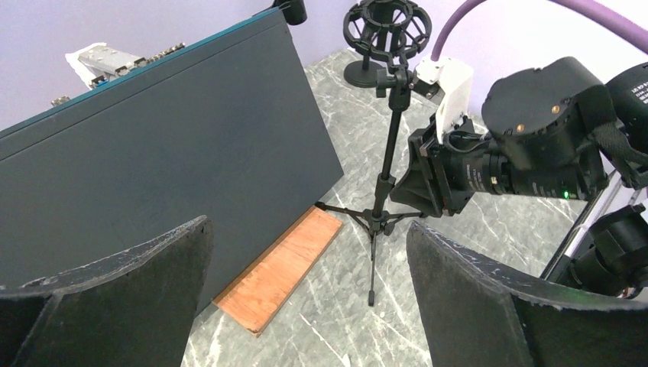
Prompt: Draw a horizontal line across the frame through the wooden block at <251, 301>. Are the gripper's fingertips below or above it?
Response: Above.

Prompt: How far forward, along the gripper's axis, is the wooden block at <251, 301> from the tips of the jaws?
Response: About 3.4 inches.

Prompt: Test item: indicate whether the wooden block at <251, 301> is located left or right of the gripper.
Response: Left.

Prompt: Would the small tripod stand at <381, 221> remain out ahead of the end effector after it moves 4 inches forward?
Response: Yes.

